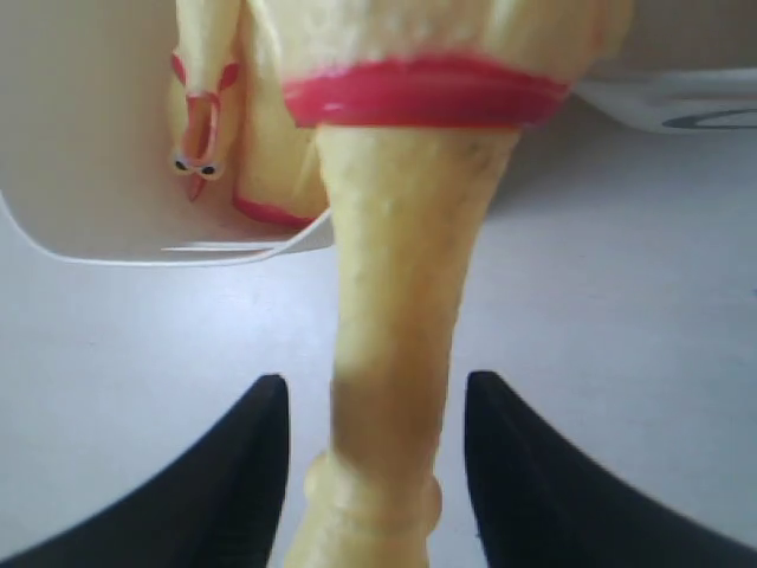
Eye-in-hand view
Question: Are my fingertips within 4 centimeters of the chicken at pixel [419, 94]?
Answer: No

